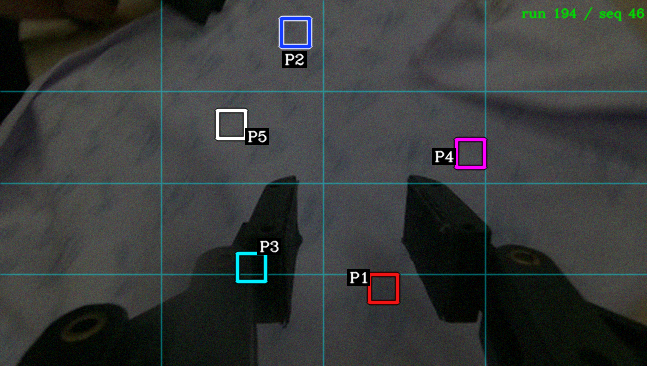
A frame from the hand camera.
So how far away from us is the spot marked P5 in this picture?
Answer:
21.0 cm
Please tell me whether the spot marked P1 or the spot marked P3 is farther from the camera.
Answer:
the spot marked P1
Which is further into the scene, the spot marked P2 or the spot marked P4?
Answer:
the spot marked P2
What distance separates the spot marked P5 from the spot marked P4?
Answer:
14.2 cm
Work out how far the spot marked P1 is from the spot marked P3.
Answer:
8.7 cm
